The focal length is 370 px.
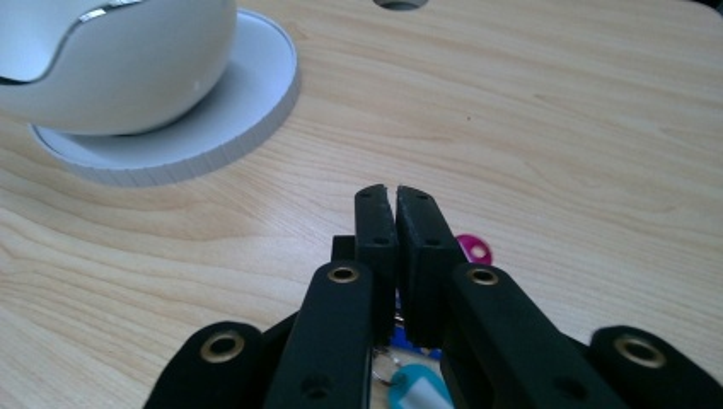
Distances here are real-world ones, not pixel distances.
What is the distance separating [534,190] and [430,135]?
0.07 metres

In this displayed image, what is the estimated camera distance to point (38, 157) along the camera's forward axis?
22.0 cm

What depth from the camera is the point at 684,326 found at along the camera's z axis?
160 millimetres

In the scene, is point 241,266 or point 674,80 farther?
point 674,80

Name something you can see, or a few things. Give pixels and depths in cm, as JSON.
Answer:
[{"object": "round base disc", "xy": [212, 120], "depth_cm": 21.5}, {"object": "white bowl-shaped shell", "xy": [109, 51], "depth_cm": 14.7}]

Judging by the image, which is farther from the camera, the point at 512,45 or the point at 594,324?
the point at 512,45

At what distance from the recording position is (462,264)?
7.7 cm

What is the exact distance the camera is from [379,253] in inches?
3.14

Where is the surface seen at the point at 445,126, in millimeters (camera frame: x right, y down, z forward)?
(53, -48, 230)

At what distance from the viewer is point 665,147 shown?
21.9 cm

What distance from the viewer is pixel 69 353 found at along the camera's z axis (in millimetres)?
156

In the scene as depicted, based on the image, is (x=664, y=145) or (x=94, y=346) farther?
(x=664, y=145)

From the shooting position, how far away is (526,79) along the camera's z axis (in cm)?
25.5

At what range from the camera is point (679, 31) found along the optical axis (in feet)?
0.94

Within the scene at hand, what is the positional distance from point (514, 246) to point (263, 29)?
0.740ft

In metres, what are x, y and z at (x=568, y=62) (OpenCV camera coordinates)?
(0.150, -0.103, 0.266)

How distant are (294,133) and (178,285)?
108 mm

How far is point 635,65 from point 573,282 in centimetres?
19.0
